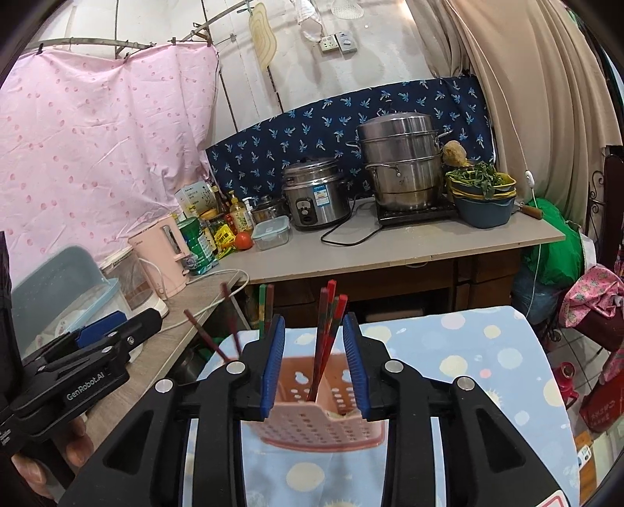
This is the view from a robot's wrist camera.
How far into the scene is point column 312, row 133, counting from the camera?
About 39.5 in
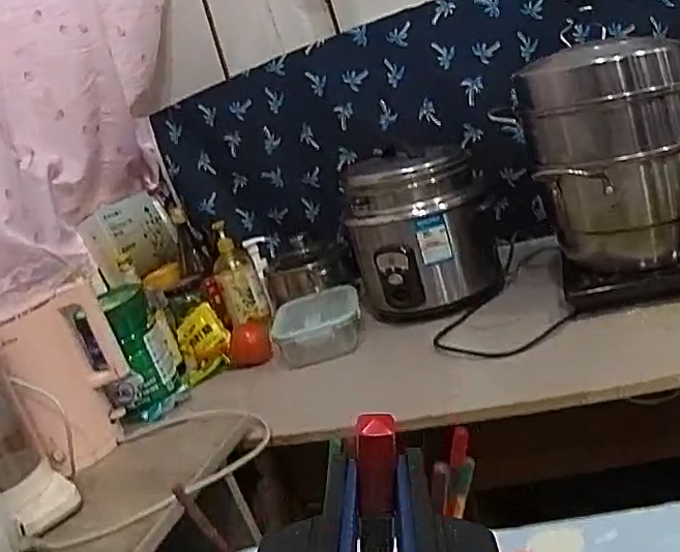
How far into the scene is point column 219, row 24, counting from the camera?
About 54.8 in
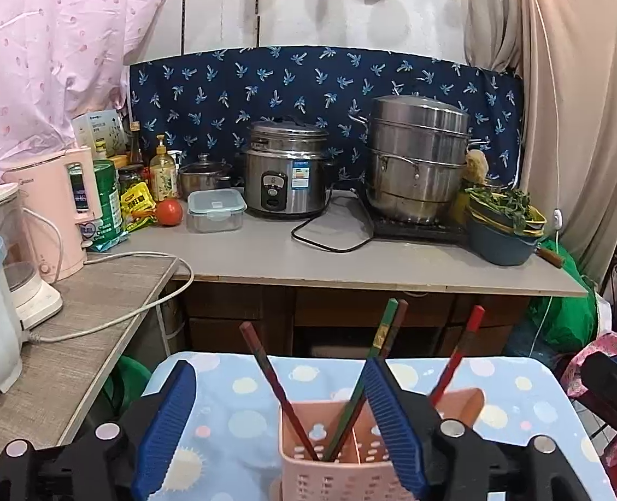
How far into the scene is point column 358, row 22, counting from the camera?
About 40.2 in
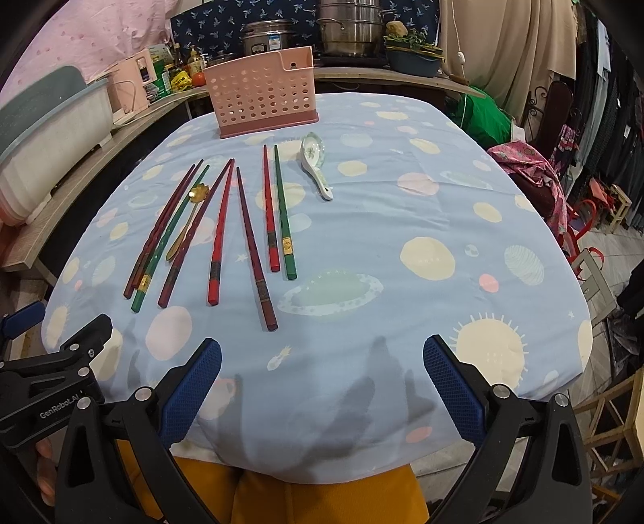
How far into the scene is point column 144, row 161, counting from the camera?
About 15.2 in
